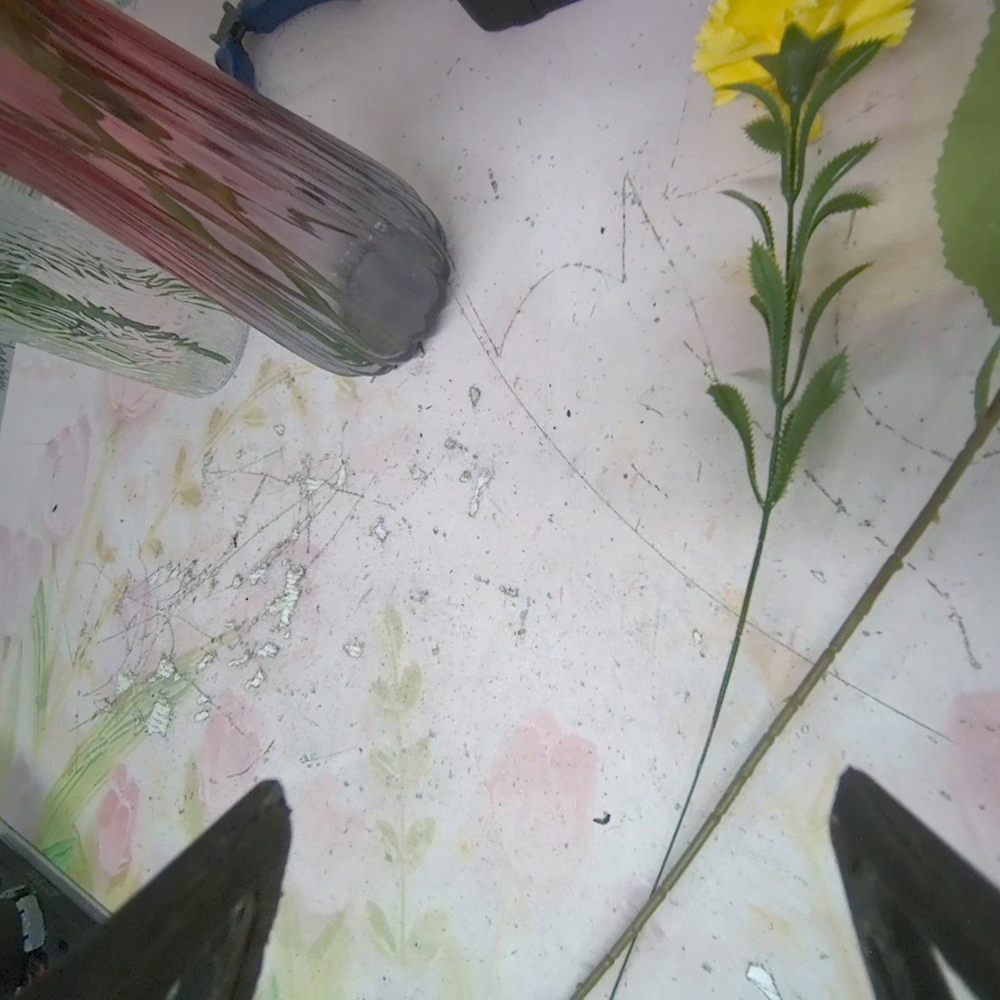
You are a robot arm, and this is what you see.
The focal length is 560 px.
Operator: Counting pixel columns from the left edge, does the thin stem located at column 787, row 720 sit in a lower-numbered column than the pink vase located at column 42, row 88?
A. yes
B. no
Robot: B
Operator: Should a gripper that must stay clear of the pink vase located at column 42, row 88 avoid moving right from the thin stem located at column 787, row 720, as seen by the camera?
A. no
B. yes
Robot: A
Operator: If the gripper is at the image centre, which way, right or left, must it move in the image to get away from the yellow carnation located at column 742, row 32?
A. right
B. left
Robot: B
Operator: In standard image coordinates, is the x value of the yellow carnation located at column 742, row 32 less than half the image width?
A. no
B. yes
Robot: A
